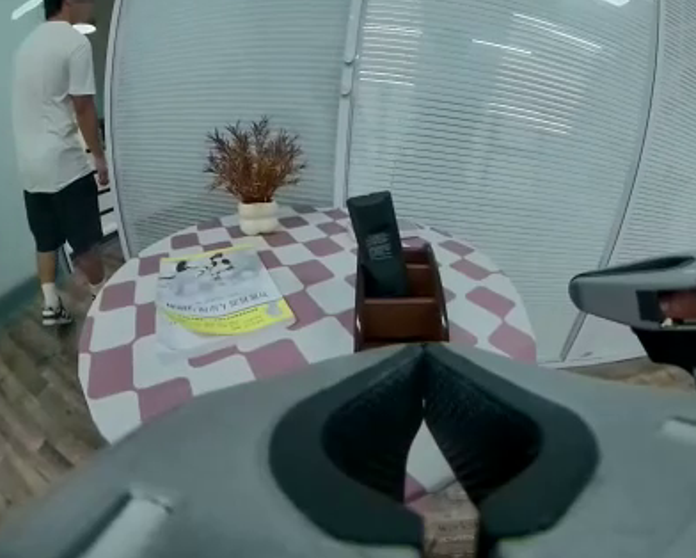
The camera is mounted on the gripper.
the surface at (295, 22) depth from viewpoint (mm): 605
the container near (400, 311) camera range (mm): 316
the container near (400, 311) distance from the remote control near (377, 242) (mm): 87
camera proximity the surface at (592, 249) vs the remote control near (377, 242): remote control near (377, 242)
